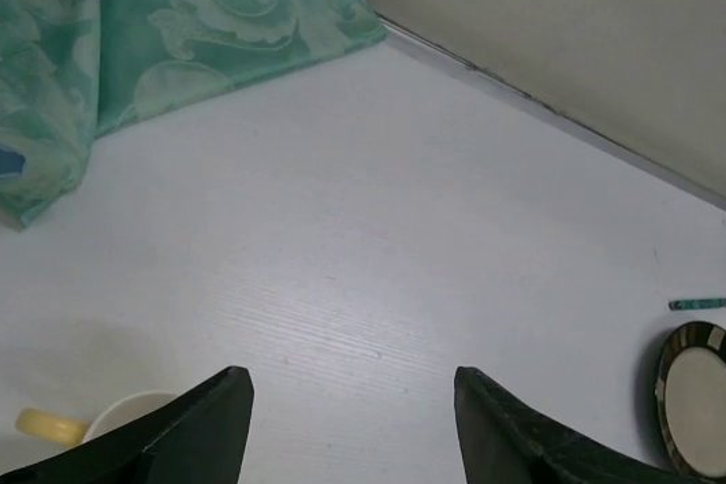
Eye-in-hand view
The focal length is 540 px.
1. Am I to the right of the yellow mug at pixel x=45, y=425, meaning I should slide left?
yes
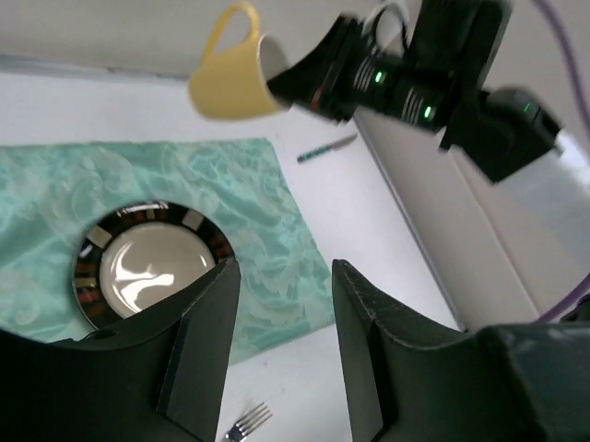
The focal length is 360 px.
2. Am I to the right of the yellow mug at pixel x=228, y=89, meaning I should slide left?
yes
